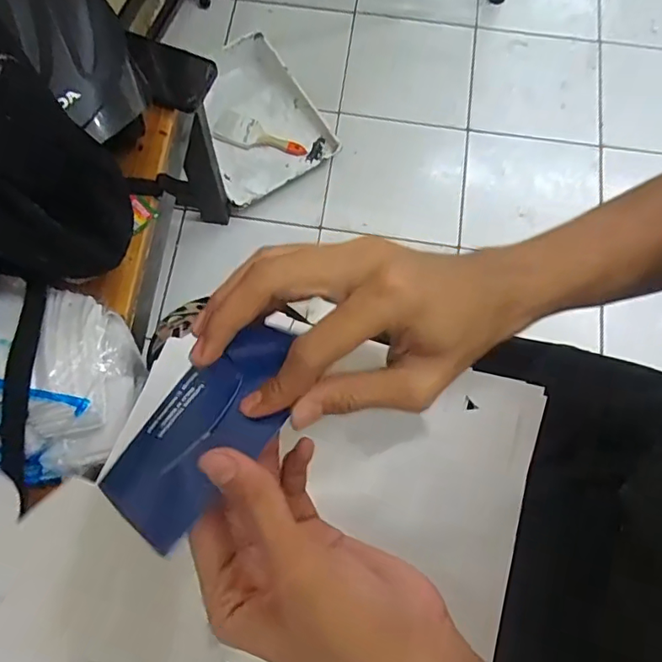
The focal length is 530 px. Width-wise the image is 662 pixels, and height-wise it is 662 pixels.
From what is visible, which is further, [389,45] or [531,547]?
[389,45]

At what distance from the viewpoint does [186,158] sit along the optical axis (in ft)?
3.42

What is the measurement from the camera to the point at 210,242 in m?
1.18

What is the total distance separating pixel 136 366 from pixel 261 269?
0.42 metres

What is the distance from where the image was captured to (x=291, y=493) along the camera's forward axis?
0.28 meters

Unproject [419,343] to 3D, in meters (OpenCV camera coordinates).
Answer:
(0.039, 0.005, 0.241)

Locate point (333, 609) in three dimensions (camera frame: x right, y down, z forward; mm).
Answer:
(1, 105, 199)

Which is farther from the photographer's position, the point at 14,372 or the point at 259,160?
the point at 259,160

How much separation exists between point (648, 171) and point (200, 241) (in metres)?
1.10

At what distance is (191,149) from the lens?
1036 millimetres

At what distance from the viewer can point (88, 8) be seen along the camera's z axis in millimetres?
484

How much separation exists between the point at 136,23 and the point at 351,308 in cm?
140.0

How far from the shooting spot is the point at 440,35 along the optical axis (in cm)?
140.3

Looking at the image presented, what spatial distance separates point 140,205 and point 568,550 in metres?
0.58

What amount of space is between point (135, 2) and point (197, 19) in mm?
168

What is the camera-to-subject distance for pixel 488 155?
1.32m

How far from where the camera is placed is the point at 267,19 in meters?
1.35

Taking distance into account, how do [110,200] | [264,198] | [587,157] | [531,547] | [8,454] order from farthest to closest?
[587,157], [264,198], [8,454], [110,200], [531,547]

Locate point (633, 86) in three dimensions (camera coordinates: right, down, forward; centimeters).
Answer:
(78.4, -63.8, 144.0)

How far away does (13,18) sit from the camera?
43.4 cm

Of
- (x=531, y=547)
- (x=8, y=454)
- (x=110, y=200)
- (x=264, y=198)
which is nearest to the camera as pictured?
(x=531, y=547)

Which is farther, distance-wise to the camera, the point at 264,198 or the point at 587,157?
the point at 587,157

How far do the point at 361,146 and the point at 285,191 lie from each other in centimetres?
25.5
